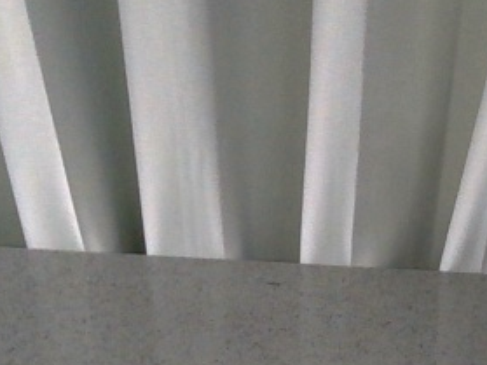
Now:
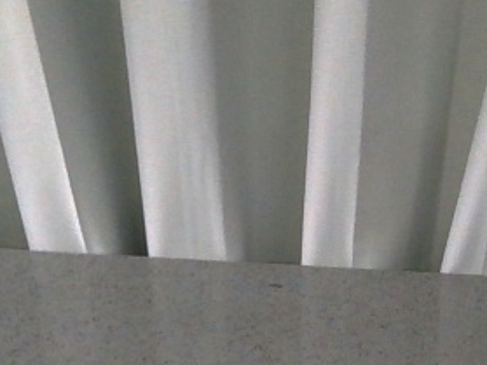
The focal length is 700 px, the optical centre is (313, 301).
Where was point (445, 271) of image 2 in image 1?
[444, 269]
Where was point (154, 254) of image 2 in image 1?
[152, 252]
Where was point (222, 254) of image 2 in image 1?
[221, 252]
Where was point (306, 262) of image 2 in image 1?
[305, 261]
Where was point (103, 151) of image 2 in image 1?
[101, 149]
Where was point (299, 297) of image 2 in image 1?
[297, 296]
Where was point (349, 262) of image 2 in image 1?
[348, 261]
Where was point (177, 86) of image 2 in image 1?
[175, 84]
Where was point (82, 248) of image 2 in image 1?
[81, 246]
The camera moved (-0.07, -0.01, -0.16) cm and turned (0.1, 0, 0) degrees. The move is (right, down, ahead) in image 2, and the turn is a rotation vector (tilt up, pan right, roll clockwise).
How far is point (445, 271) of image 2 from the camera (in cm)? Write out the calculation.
Same point in image 1: (444, 269)
Lens distortion: small
With the camera's turn undone = (444, 269) rotated by (-0.1, 0, 0) degrees = (444, 270)
Disparity in x = 444 − 445 = -1 px, too small to triangulate
Depth by eye ≈ 67.3 cm
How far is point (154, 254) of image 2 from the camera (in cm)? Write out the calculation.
Same point in image 1: (152, 252)
Lens distortion: small
With the camera's turn undone = (152, 252) rotated by (-0.1, 0, 0) degrees = (152, 253)
Disparity in x = 152 − 154 = -2 px, too small to triangulate
Depth by eye ≈ 68.3 cm
